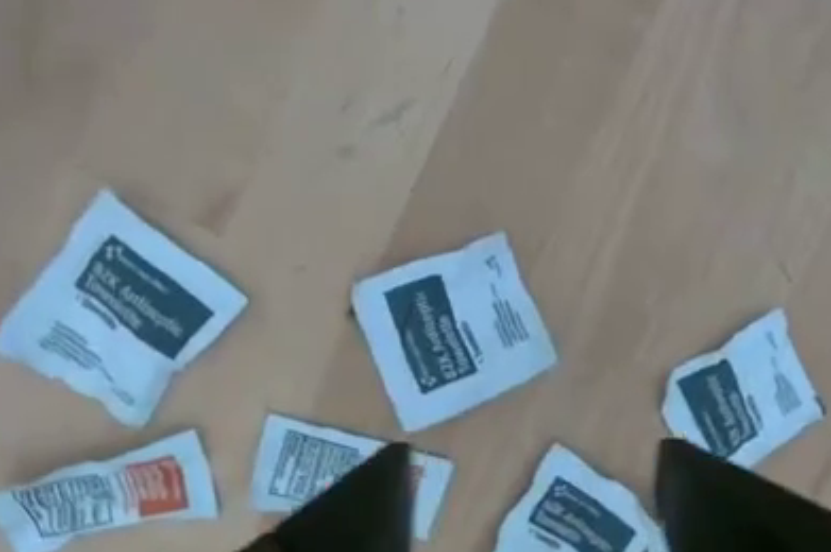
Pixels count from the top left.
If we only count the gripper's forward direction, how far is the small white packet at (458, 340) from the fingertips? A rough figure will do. 12 cm.
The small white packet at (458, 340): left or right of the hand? Left.
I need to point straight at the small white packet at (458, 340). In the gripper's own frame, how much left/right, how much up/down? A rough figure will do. Left: 1 cm / down: 2 cm.
